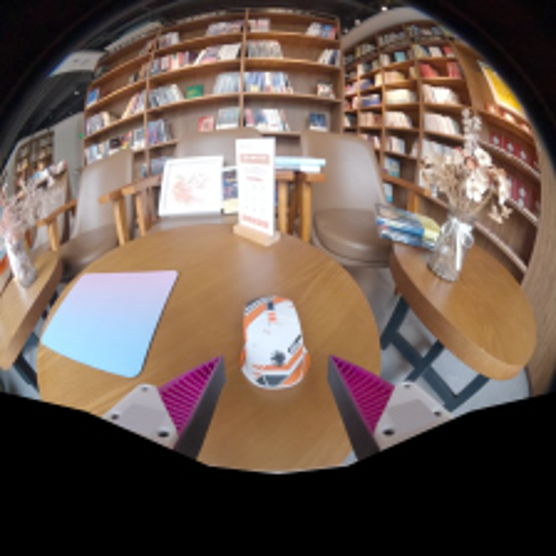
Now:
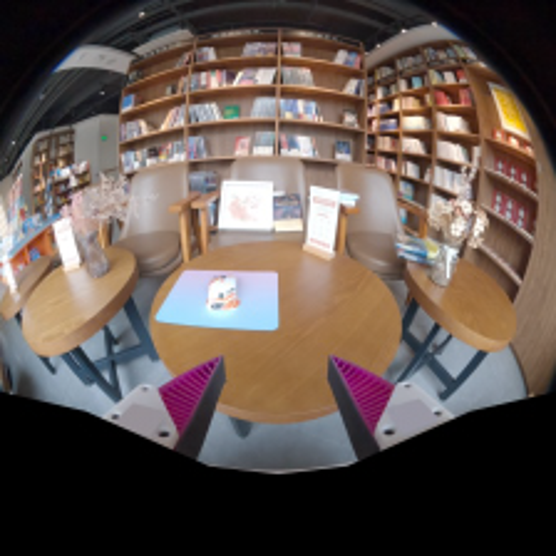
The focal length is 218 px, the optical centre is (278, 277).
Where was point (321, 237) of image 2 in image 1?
[256, 212]
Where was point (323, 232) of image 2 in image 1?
[258, 204]
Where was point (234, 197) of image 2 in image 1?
[178, 177]
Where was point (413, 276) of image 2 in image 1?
[403, 265]
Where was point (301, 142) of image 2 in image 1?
[269, 116]
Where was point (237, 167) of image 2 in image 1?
[183, 144]
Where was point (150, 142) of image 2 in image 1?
[113, 133]
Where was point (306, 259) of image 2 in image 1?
[237, 246]
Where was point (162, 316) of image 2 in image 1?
[46, 336]
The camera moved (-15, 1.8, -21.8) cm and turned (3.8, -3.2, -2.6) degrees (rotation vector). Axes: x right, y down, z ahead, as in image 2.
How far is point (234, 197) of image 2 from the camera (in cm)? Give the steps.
Same point in image 1: (178, 177)
Lens distortion: too large to triangulate
Estimated depth ≈ 111.7 cm
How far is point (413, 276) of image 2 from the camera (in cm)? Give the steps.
Same point in image 1: (403, 265)
Lens distortion: too large to triangulate
Estimated depth ≈ 59.8 cm
